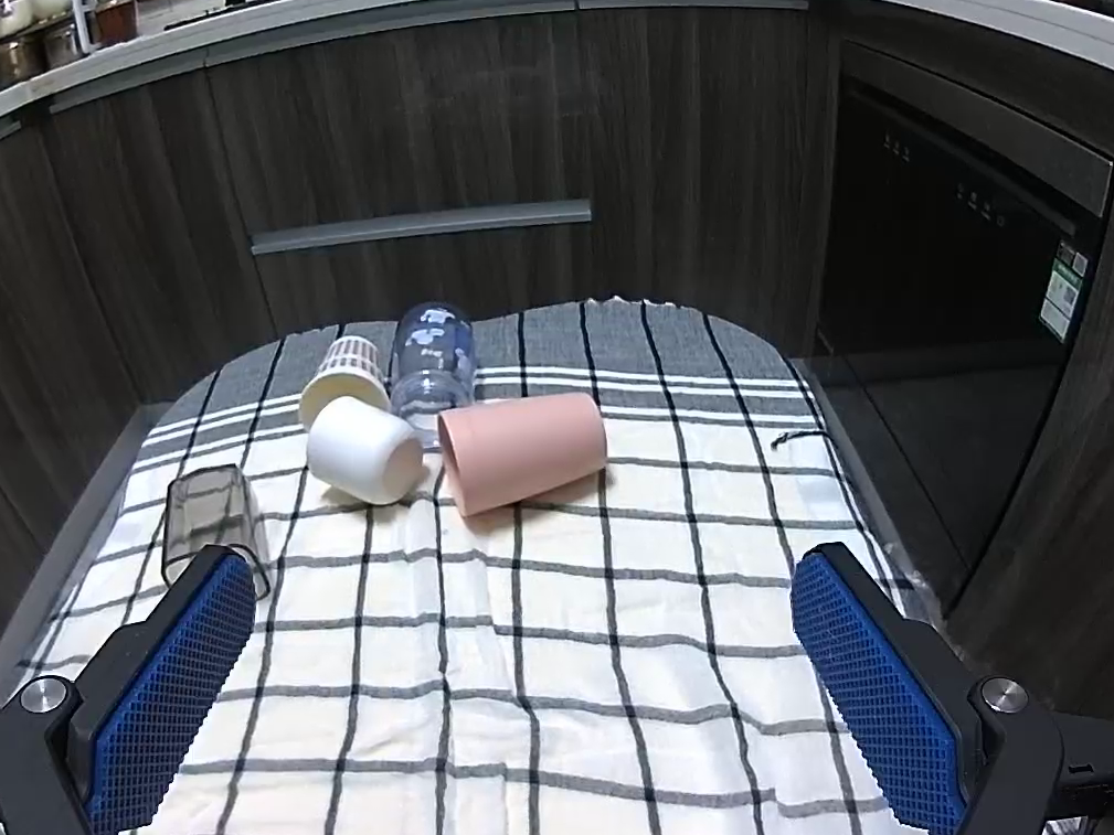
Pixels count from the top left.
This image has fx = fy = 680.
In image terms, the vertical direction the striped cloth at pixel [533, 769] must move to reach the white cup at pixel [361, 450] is up.
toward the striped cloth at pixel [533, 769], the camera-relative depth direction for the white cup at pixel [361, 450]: closer
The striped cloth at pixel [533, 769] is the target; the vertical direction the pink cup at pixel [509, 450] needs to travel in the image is down.
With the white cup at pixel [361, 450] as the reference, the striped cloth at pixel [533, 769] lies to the right in the picture.
